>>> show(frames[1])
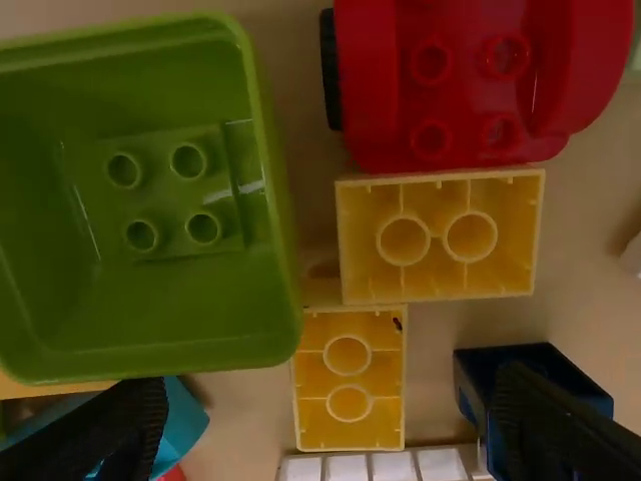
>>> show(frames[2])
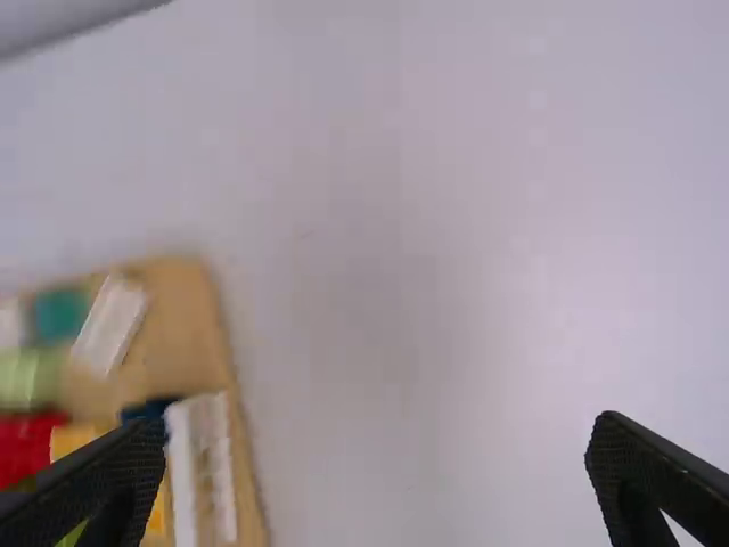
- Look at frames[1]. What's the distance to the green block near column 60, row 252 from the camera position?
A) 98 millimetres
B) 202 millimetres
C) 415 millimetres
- A) 98 millimetres
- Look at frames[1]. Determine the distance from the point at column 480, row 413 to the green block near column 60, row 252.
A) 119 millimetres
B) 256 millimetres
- A) 119 millimetres
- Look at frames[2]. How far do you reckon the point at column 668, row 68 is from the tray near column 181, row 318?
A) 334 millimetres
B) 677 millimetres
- A) 334 millimetres
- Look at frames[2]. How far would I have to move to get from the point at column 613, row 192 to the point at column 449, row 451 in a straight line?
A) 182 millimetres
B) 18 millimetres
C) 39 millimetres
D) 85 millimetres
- A) 182 millimetres
